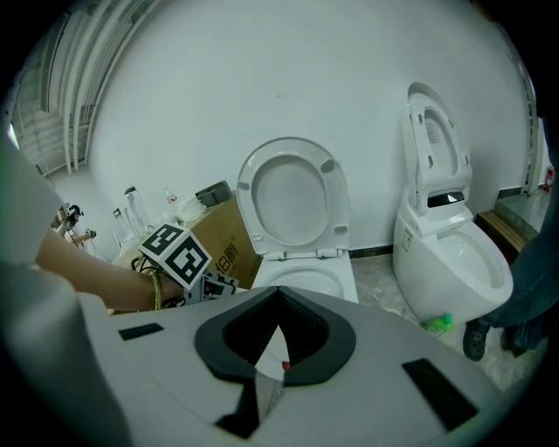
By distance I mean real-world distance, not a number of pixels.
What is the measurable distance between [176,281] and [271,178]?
1.169 feet

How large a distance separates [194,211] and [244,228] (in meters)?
0.305

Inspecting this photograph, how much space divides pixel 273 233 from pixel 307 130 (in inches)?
19.30

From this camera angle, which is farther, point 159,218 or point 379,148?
point 159,218

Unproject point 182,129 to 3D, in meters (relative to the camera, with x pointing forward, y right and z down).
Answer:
(0.588, -0.574, -0.566)

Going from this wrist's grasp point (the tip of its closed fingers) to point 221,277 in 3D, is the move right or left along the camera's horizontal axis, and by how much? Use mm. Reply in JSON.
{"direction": "left", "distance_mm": 113}

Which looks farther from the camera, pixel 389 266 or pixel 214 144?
pixel 389 266

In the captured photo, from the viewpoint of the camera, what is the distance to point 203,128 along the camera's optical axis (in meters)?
0.580

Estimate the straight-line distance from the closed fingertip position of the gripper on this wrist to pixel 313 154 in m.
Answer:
0.344

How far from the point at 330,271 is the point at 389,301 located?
0.509 m

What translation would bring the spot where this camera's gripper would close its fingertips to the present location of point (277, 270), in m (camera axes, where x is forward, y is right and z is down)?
(0.399, 0.001, 0.130)

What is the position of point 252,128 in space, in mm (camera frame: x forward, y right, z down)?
(558, -126, -465)

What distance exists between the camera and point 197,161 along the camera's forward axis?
26.78 inches

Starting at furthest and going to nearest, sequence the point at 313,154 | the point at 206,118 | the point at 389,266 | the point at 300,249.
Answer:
the point at 389,266, the point at 206,118, the point at 300,249, the point at 313,154

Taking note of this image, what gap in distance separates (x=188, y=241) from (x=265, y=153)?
319mm

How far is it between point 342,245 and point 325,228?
0.300 ft

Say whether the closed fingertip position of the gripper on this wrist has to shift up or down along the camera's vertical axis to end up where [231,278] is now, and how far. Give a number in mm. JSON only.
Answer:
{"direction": "down", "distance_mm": 73}

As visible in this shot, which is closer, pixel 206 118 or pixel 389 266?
pixel 206 118

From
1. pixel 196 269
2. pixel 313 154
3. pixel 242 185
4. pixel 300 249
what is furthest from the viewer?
pixel 300 249

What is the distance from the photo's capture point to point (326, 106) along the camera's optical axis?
0.453m

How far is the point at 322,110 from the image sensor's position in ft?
1.524

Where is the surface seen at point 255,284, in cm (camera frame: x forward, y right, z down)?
(46.8, -8.7, 22.6)

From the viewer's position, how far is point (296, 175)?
14.86 inches

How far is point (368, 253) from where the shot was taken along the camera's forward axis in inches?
31.80

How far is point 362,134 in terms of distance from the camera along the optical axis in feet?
1.568

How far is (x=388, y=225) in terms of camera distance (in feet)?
2.174

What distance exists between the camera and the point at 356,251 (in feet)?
2.703
